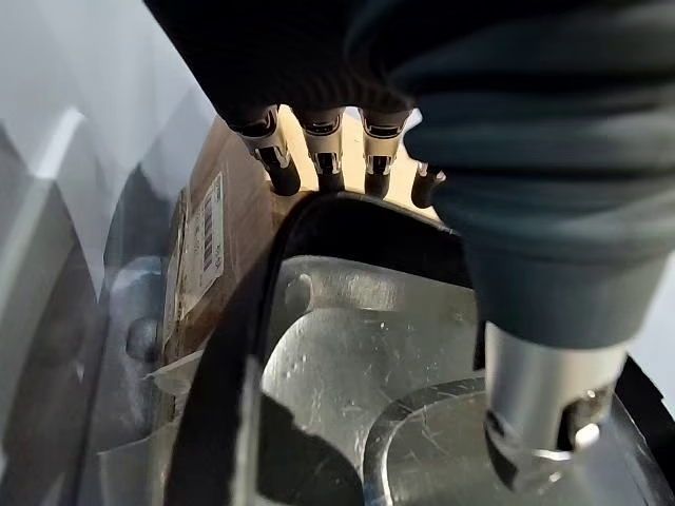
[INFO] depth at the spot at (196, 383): 9.9 centimeters
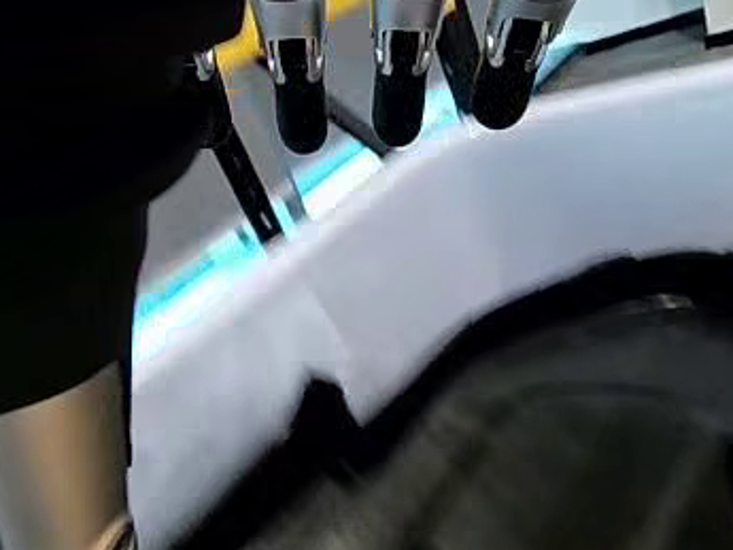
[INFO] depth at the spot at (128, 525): 8.1 centimeters
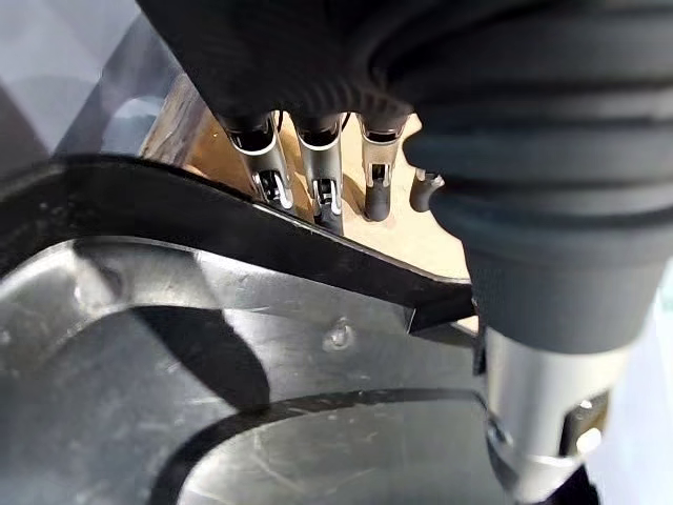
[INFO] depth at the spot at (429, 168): 6.3 centimeters
